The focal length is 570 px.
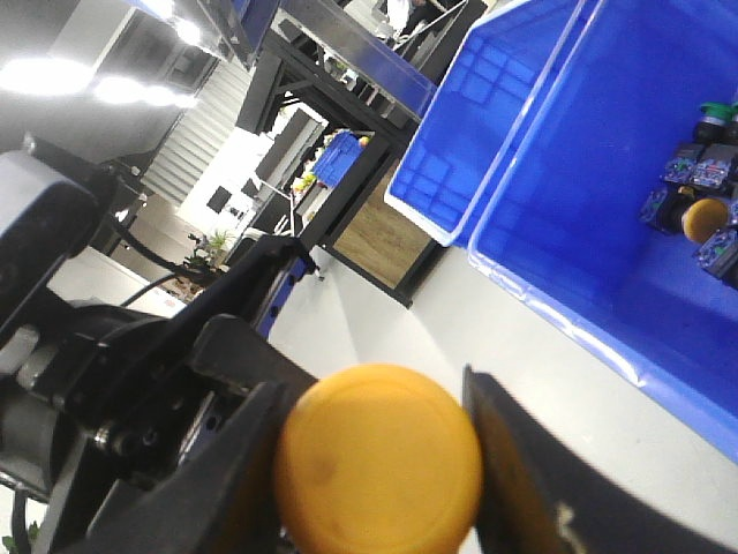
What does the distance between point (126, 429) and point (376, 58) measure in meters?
0.87

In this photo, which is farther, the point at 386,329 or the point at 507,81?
the point at 386,329

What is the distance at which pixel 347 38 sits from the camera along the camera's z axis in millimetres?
930

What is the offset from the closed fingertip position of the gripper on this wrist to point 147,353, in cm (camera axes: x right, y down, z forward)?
(-7.4, -0.3, 6.8)

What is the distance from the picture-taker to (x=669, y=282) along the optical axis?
51.3 centimetres

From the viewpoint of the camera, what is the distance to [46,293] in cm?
19.9

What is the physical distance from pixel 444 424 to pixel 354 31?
0.92 metres

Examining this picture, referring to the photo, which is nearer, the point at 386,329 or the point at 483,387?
the point at 483,387

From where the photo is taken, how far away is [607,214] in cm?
54.9

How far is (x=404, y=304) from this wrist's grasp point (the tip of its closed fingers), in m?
2.68

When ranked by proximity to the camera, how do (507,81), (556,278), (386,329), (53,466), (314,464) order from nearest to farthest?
(314,464)
(53,466)
(556,278)
(507,81)
(386,329)

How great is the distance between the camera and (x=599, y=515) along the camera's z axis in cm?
6.7

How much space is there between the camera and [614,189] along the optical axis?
544 mm

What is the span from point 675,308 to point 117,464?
1.543 feet

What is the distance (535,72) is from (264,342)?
86.0 cm

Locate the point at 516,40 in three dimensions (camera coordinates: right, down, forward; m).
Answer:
(0.225, -0.332, 0.853)

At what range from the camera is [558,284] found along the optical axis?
0.56m

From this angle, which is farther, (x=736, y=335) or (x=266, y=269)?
(x=736, y=335)

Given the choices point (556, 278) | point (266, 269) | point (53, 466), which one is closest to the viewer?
point (53, 466)

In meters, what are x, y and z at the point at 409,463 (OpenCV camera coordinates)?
(0.008, 0.035, 0.100)

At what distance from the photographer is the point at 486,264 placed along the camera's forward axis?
0.49m

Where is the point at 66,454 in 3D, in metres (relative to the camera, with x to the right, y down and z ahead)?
(-0.090, 0.057, 0.172)

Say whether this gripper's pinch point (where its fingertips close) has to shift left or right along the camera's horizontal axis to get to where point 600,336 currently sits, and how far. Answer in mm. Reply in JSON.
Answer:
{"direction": "right", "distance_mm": 129}

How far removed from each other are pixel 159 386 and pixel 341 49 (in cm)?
84.6

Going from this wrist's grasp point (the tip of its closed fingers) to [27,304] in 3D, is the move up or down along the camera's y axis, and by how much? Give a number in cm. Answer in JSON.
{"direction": "up", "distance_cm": 1.9}

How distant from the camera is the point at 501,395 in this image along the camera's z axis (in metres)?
0.10

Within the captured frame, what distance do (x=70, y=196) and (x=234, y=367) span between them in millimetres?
72
